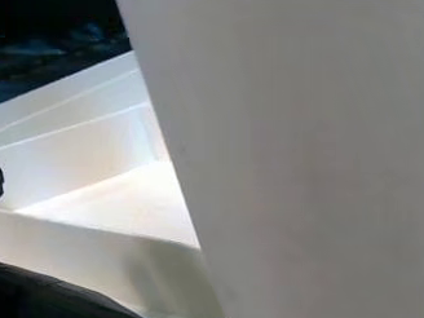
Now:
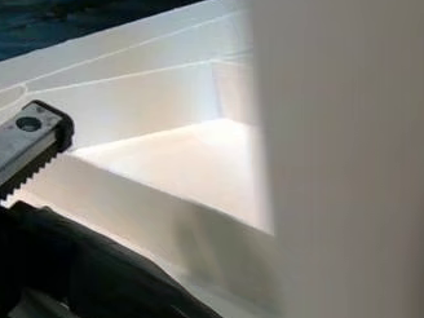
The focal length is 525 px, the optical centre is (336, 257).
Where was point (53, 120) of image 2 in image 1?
out of view
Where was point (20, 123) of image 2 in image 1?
out of view
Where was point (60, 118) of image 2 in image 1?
out of view
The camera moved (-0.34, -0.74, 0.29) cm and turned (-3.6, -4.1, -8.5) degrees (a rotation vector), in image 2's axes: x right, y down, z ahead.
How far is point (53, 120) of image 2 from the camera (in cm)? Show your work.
Same point in image 1: out of view, so can't triangulate
Depth by eye ≈ 13.3 cm
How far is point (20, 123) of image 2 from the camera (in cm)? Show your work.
Same point in image 1: out of view, so can't triangulate
Depth by eye ≈ 13.1 cm
